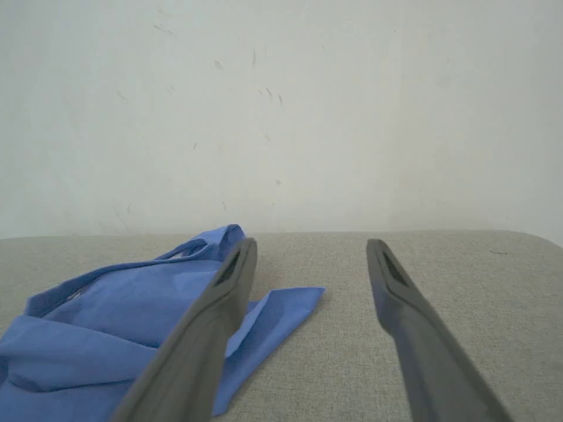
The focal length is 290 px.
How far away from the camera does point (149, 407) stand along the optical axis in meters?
0.056

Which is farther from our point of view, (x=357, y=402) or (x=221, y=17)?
(x=221, y=17)

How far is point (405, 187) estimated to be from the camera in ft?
1.680

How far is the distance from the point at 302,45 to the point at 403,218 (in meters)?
0.352

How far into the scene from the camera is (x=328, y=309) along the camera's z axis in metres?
0.290

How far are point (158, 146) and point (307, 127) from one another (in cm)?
29.4

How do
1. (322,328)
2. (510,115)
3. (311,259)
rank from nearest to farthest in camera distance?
1. (322,328)
2. (311,259)
3. (510,115)

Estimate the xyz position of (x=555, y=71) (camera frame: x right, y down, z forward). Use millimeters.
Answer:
(404, -209, 372)

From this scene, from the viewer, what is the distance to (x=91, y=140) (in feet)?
2.005

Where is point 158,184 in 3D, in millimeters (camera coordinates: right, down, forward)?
(-253, -55, 627)

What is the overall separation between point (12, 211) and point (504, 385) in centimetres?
102.3

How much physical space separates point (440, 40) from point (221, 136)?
38.8cm

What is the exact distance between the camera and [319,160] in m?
0.522

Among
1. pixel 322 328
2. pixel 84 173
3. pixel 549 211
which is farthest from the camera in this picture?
pixel 84 173

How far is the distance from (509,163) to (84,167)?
0.830 metres

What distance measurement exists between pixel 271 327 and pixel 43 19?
2.099 feet

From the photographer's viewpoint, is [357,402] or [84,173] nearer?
[357,402]

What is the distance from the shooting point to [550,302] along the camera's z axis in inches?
10.37

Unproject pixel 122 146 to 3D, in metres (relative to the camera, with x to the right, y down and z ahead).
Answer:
(-0.313, -0.127, 0.602)

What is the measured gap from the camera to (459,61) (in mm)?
398

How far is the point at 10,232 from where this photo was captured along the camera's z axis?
809mm

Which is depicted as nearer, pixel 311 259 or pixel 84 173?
pixel 311 259

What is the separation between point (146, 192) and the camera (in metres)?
0.644
